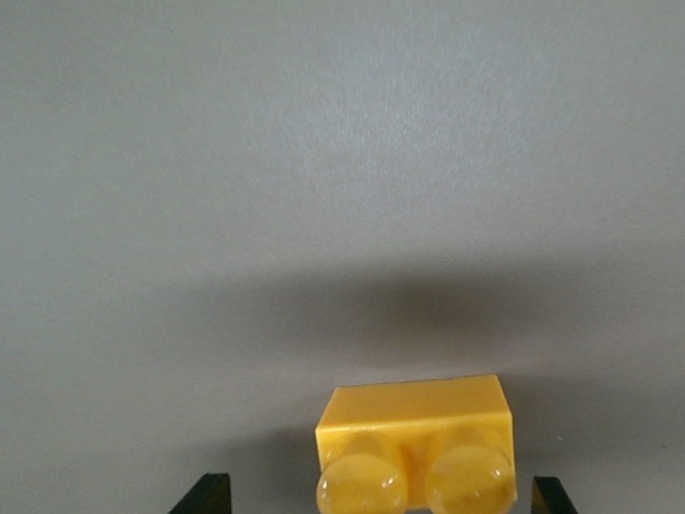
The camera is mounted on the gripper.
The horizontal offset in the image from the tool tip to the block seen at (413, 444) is 1.0 cm right.
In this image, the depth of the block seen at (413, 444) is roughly 16.5 cm.
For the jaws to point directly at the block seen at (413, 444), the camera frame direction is up.
